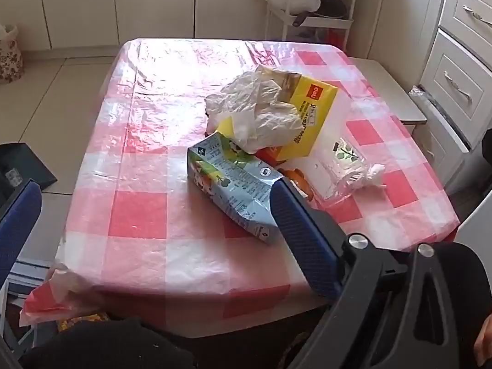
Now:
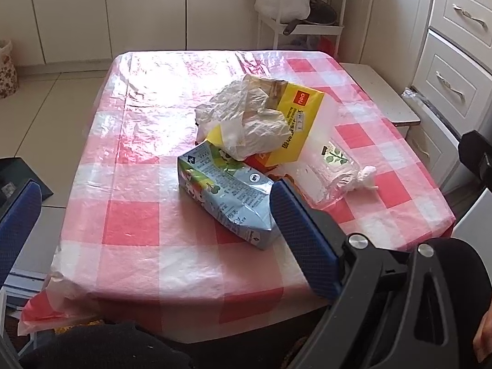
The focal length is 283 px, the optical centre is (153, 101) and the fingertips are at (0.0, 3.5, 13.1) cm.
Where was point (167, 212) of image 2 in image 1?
[175, 204]
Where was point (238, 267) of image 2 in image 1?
[245, 262]
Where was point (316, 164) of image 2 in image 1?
[326, 160]
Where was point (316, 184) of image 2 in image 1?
[325, 180]
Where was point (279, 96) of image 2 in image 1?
[291, 88]
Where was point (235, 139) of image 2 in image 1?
[247, 131]
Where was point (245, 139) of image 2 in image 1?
[256, 131]
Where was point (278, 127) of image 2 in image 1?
[290, 121]
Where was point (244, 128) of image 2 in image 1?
[255, 120]
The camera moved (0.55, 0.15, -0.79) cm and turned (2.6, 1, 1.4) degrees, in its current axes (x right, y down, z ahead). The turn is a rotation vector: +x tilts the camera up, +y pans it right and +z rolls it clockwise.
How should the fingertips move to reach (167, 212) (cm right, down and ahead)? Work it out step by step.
Match in image 1: (175, 204)
Lens distortion: small
With the camera's turn undone = (175, 204) rotated by (-2.6, -1, -1.4) degrees = (173, 218)
Shift in x = 173 - 167 = 6 px, too small to triangulate
Depth by eye ≈ 28.2 cm
Right of the camera ≈ 1.5 cm
Down from the camera ≈ 11.7 cm
From the fingertips = (right, down, depth) - fingertips = (1.5, 11.7, 28.2) - (0.0, 3.5, 13.1) = (1.5, 8.2, 15.1) cm
Between the fingers? no
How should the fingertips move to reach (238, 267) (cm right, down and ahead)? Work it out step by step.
Match in image 1: (245, 262)
Lens distortion: too large to triangulate
Depth by eye ≈ 22.0 cm
Right of the camera ≈ 7.8 cm
Down from the camera ≈ 15.3 cm
From the fingertips = (right, down, depth) - fingertips = (7.8, 15.3, 22.0) - (0.0, 3.5, 13.1) = (7.8, 11.8, 8.9) cm
Between the fingers? no
